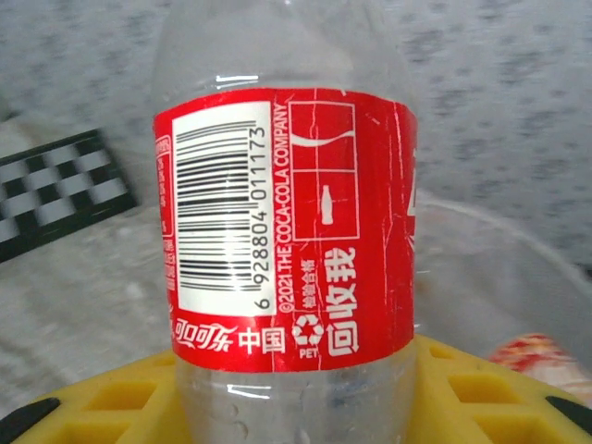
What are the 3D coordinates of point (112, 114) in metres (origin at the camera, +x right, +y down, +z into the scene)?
(-0.354, -0.207, 0.686)

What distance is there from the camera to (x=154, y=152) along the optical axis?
0.704m

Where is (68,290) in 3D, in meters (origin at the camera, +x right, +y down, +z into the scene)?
(-0.333, 0.100, 0.522)

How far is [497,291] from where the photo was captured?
326mm

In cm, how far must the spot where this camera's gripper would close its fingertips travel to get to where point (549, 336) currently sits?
29.1

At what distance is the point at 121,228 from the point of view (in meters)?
0.594

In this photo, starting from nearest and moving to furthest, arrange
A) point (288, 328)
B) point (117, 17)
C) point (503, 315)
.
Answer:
point (288, 328)
point (503, 315)
point (117, 17)

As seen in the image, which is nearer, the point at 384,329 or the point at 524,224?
the point at 384,329

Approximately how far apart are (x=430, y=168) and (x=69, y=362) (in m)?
0.588

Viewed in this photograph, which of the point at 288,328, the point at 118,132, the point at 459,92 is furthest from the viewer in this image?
the point at 118,132

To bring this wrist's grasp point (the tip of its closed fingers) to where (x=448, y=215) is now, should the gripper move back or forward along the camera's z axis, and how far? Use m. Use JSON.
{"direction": "forward", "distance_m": 0.212}

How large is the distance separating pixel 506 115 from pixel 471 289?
0.272 meters

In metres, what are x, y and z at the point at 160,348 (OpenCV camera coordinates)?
(-0.185, 0.170, 0.485)

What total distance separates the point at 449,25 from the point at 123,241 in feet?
1.805

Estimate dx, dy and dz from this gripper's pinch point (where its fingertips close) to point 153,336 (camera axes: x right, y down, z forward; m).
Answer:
(-0.199, 0.121, 0.401)

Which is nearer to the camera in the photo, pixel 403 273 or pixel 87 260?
pixel 403 273

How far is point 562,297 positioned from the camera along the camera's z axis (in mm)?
281

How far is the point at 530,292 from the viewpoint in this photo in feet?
0.994

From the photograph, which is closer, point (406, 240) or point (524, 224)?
point (406, 240)

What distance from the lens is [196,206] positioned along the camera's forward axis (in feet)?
0.204

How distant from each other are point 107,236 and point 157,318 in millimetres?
174

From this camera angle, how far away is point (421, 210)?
0.307 m

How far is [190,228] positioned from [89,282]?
559 mm

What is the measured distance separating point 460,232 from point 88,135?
0.651 metres

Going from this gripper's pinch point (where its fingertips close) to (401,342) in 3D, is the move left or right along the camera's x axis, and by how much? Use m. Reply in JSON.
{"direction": "right", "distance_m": 0.019}

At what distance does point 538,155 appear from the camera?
0.510 metres

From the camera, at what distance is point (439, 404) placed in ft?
0.201
